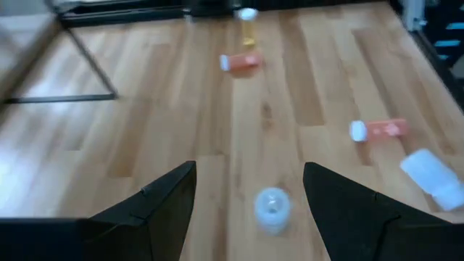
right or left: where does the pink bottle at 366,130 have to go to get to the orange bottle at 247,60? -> left
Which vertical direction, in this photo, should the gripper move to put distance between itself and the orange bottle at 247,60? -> down
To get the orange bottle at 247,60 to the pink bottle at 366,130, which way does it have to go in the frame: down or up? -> down
